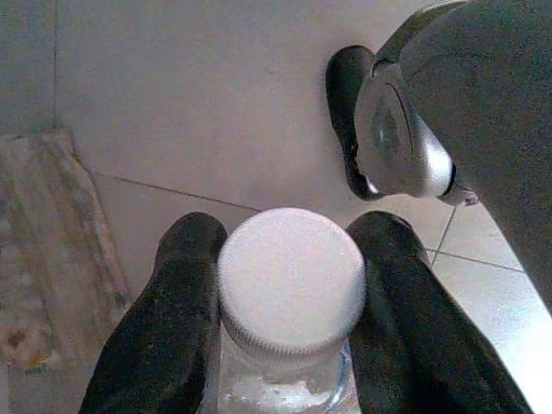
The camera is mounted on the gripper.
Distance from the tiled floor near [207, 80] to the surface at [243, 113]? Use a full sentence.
Taking depth into account, the surface at [243, 113] and the tiled floor near [207, 80] are 6.2cm apart.
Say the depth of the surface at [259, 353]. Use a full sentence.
The camera sees the surface at [259, 353] at a depth of 7.6cm.
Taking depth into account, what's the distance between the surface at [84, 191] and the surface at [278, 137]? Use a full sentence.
A string stretched from the surface at [84, 191] to the surface at [278, 137] would measure 29.1cm.
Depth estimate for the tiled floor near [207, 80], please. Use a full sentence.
From the look of it, the tiled floor near [207, 80] is 56.1cm from the camera.
